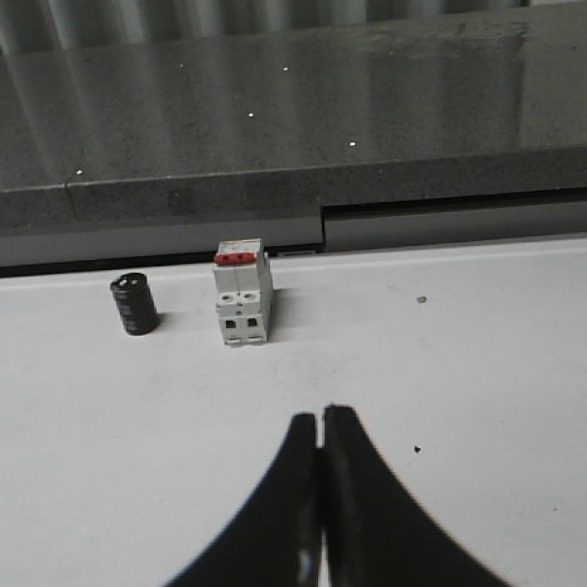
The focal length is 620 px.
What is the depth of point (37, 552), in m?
0.364
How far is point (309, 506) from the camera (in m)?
0.081
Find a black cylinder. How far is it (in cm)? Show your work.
Position in the image: (135, 304)
Edges: (125, 275), (145, 333)
Size in the image = √((145 - 125)² + (333 - 275)²) = 61 px
Actual size ≈ 5.3 cm
Depth = focal length · actual size / size in the image = 620 · 5.3 / 61 = 53.9 cm
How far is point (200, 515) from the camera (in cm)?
37.4
